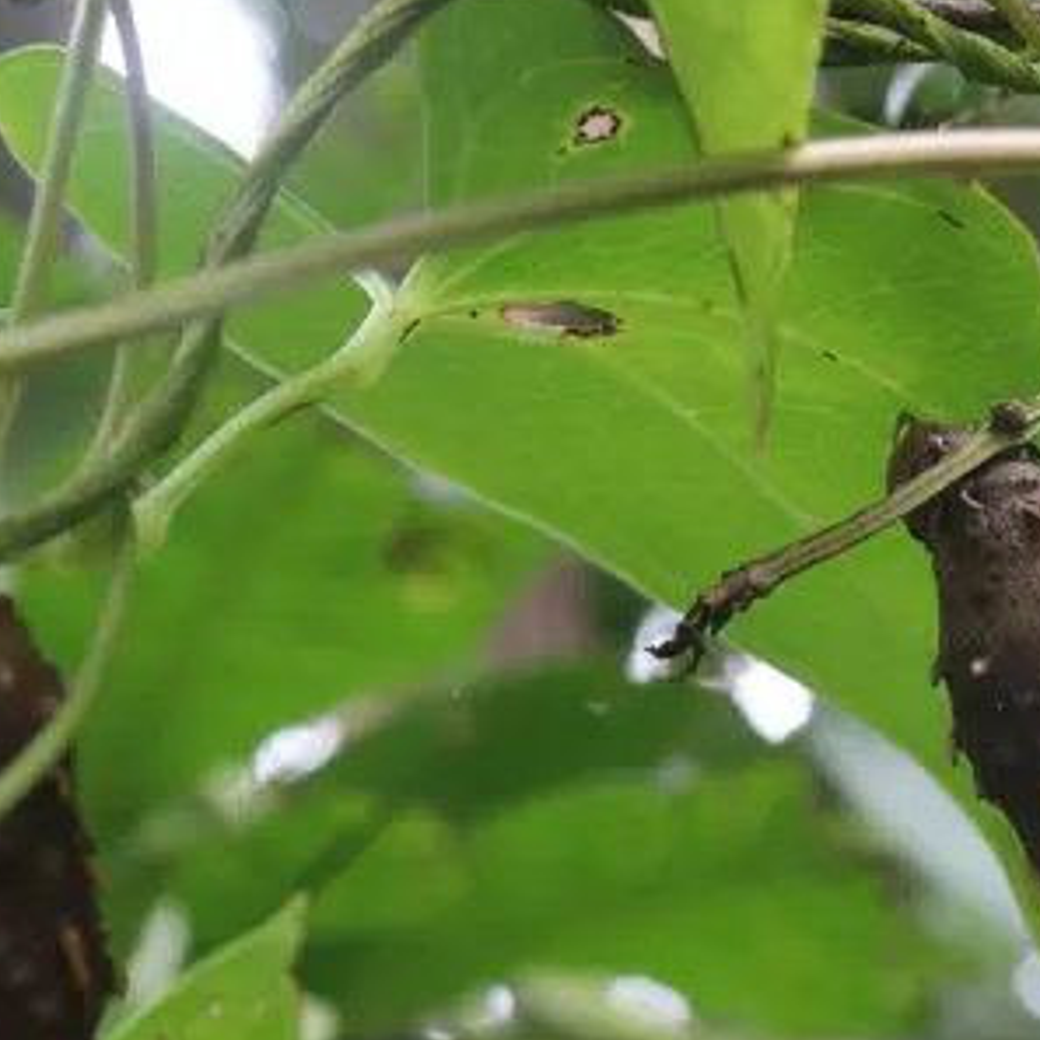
> Check the length of the large green leaf located at (667, 348). Report lengths in millimeters. Tell me briefly.
Estimated 136 mm.
